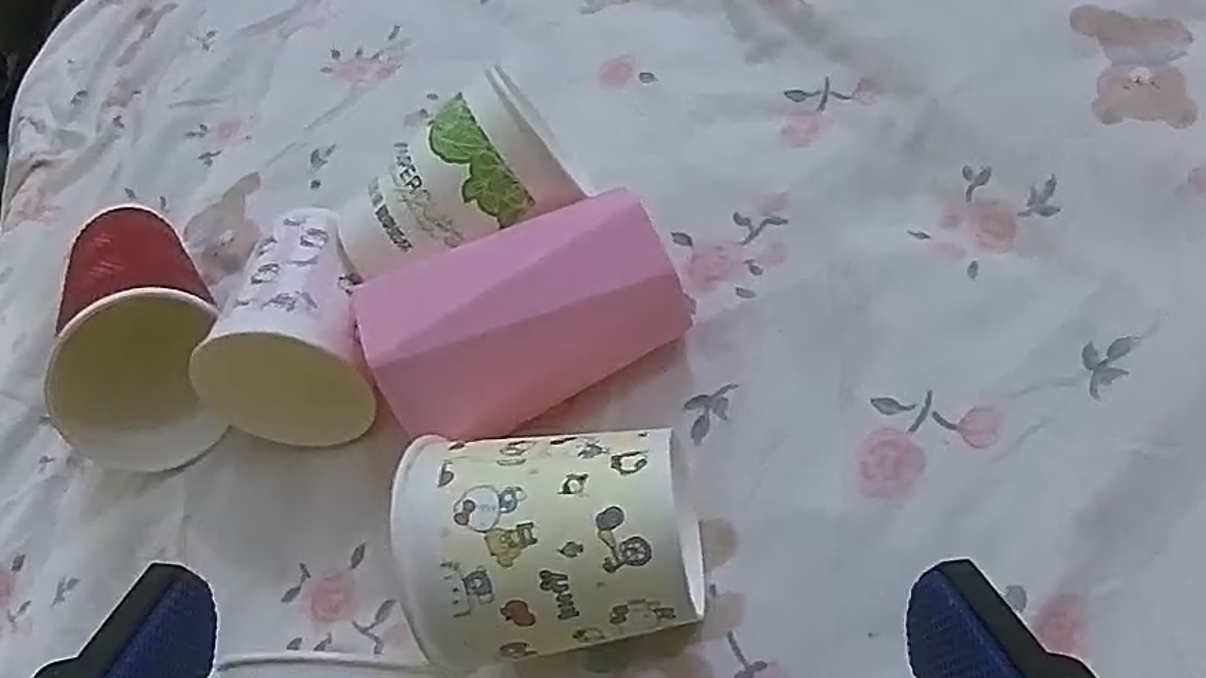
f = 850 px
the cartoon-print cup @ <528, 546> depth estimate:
20.3 cm
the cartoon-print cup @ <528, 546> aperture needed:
7.4 cm
